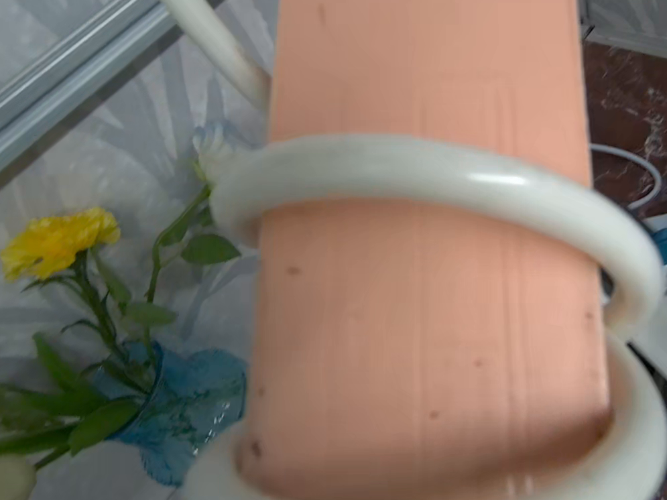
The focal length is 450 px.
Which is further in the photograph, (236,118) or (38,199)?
(236,118)

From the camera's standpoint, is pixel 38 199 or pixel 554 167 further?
pixel 38 199

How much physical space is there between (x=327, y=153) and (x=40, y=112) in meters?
0.36

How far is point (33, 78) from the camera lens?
0.35 meters

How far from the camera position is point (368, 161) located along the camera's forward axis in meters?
0.06

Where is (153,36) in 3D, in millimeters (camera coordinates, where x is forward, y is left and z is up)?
(365, 130, 152)

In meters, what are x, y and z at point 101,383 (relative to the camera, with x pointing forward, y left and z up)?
(0.472, 0.199, -0.109)

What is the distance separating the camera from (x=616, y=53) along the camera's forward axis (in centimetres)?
59.8

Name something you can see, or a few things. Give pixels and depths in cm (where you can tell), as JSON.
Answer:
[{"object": "white cord", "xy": [417, 171]}, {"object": "salmon-pink power strip", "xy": [423, 87], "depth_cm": 6.6}]

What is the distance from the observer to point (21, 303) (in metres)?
0.45

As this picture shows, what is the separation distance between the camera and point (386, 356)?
62 millimetres

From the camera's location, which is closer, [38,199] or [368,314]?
[368,314]

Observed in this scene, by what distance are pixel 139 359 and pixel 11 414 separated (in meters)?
0.09

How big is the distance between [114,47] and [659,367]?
414mm

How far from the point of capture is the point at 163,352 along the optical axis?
0.47 m

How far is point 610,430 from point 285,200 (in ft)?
0.17

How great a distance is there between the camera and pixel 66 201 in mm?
429

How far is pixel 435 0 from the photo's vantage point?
6.8 centimetres
